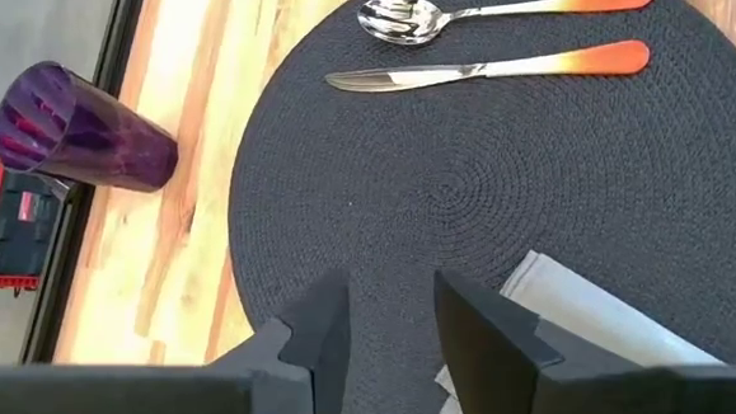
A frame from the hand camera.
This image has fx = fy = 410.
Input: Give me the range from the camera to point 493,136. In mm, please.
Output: around 300 mm
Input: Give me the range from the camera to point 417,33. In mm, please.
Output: around 323 mm
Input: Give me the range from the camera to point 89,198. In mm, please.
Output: around 432 mm
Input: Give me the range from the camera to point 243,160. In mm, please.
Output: around 372 mm
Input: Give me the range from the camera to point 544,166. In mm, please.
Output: around 284 mm
